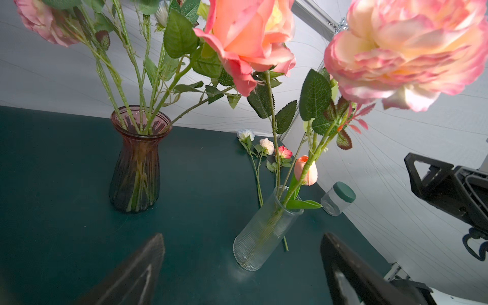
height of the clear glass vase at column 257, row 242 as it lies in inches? about 7.1 inches
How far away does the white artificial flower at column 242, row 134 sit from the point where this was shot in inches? about 32.2 inches
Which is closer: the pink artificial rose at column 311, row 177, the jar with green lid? the pink artificial rose
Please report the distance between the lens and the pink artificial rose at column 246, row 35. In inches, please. about 4.1 inches
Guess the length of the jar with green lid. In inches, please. about 5.0 inches
